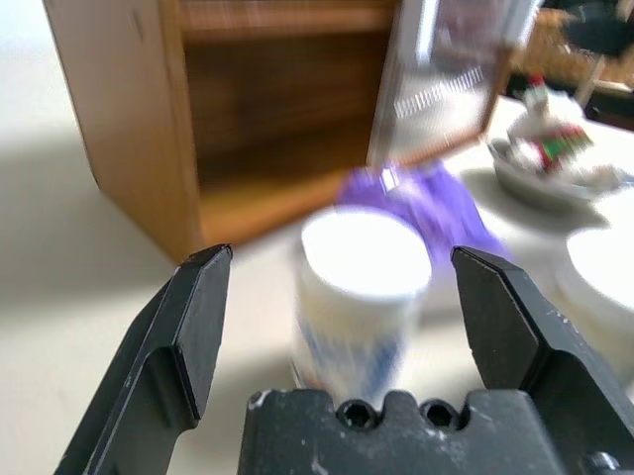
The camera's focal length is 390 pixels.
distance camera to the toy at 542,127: 0.401 meters
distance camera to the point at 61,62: 0.282 meters
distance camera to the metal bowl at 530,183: 0.391 meters
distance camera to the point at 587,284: 0.177 meters
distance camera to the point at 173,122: 0.209 meters
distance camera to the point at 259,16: 0.218 meters
